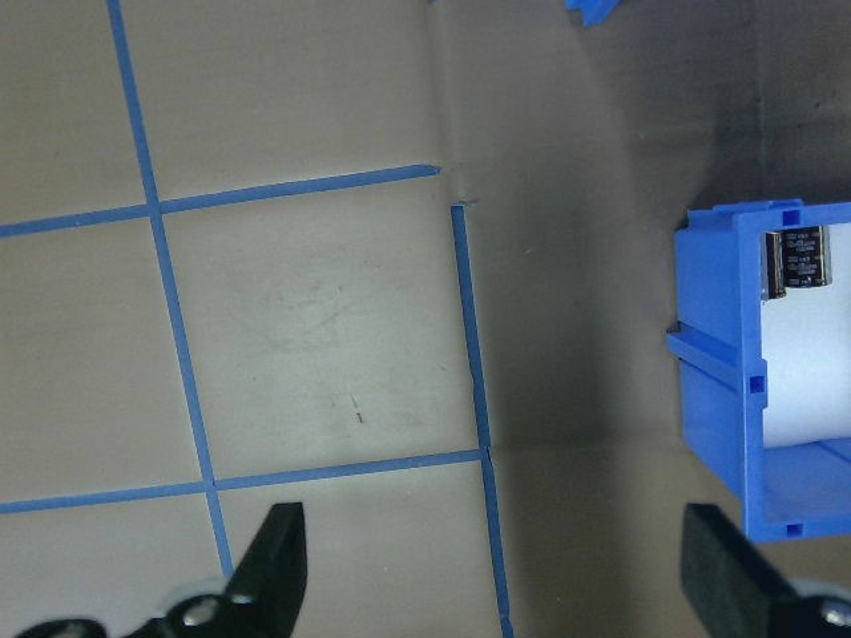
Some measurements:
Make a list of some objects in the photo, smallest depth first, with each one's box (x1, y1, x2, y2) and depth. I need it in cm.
- blue plastic piece: [668, 201, 851, 541], 43.7 cm
- black cylindrical capacitor: [782, 227, 831, 288], 45.1 cm
- black cylindrical capacitor: [763, 231, 786, 299], 46.5 cm

